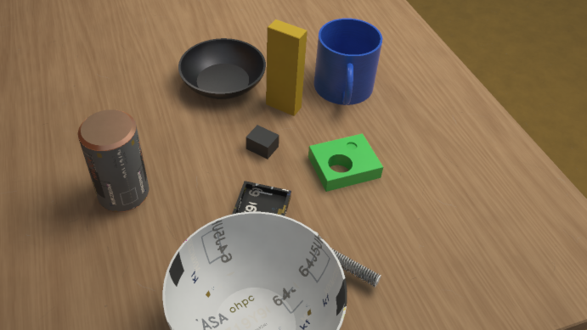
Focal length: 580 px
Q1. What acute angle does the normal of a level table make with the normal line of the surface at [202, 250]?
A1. 71°.

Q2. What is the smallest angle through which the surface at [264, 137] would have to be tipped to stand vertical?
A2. 90°.

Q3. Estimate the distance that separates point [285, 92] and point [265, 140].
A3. 0.09 m.

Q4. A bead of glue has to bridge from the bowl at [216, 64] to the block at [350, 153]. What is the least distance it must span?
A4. 0.13 m.

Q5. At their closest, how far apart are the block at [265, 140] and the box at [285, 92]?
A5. 0.06 m.

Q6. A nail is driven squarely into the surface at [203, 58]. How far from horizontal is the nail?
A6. 42°.

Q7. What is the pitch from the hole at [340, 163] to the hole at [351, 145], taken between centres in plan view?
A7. 0.04 m.

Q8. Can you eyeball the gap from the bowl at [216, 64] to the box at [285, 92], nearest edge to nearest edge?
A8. 0.02 m.

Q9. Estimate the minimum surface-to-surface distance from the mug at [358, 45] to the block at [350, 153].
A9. 0.05 m.

